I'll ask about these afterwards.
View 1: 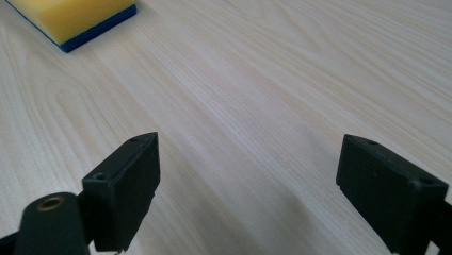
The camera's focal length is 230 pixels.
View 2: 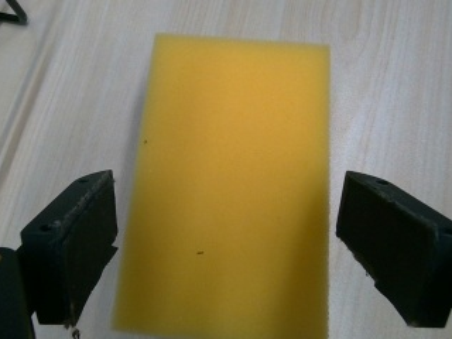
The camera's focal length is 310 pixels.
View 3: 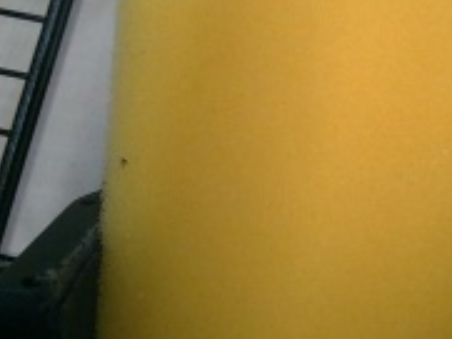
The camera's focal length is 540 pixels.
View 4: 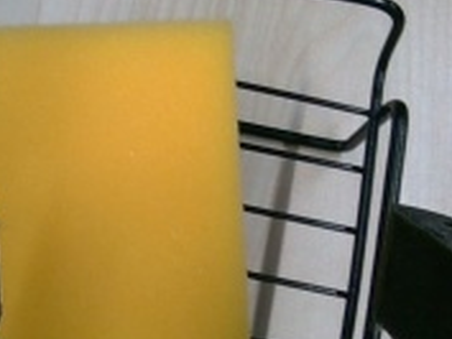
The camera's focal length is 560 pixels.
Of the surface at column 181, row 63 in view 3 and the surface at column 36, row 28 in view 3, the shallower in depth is the surface at column 181, row 63 in view 3.
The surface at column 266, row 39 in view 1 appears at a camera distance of 0.185 meters.
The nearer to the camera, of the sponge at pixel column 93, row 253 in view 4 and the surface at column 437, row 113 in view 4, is the sponge at pixel column 93, row 253 in view 4.
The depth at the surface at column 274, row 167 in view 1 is 0.133 meters.
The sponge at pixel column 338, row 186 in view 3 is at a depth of 0.072 meters.
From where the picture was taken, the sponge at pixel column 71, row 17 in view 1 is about 0.162 meters away.
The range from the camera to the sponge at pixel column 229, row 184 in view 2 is 0.108 meters.
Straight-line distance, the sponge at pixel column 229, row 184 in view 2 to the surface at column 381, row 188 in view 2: 0.046 meters.
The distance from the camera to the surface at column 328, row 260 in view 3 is 0.071 meters.
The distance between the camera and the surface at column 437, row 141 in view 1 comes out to 0.141 meters.
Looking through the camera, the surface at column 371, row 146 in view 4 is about 0.164 meters away.
